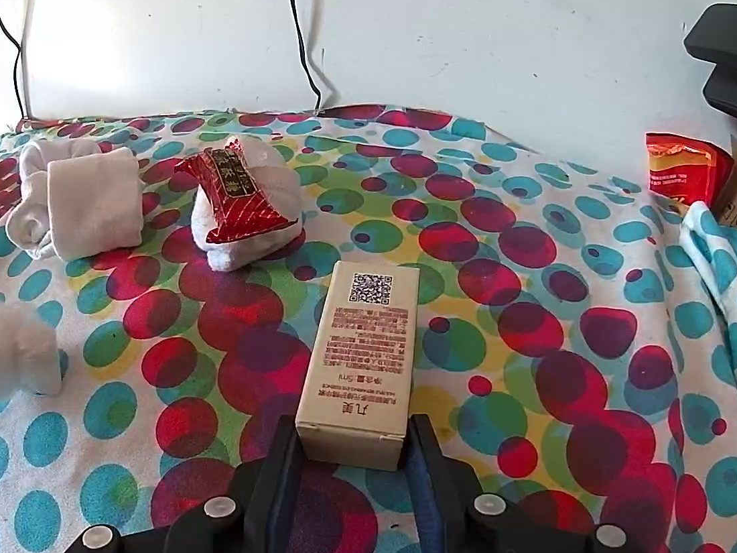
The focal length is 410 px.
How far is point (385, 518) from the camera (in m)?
0.11
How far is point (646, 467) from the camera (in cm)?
10.7
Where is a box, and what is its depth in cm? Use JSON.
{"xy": [364, 352], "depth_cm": 11.6}
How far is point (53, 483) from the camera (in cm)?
11.4
